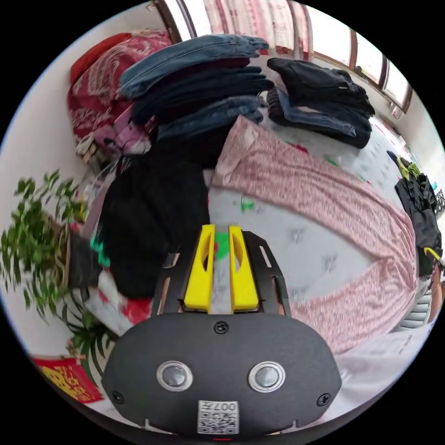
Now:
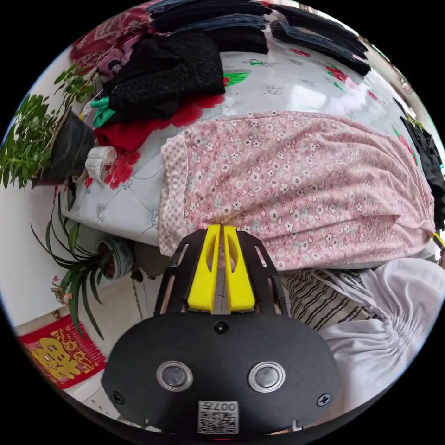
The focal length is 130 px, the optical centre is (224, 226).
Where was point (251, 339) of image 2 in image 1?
on the gripper
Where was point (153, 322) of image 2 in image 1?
on the gripper
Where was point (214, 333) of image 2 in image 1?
on the gripper
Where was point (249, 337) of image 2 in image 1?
on the gripper
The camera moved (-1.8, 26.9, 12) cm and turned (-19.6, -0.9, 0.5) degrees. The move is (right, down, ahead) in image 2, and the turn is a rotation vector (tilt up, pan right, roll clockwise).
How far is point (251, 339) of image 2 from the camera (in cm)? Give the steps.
Match in image 1: it moves with the camera, so can't triangulate
Depth by eye ~ 4.1 cm
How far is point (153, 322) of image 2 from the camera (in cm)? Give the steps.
Match in image 1: it moves with the camera, so can't triangulate
Depth by eye ~ 4.4 cm
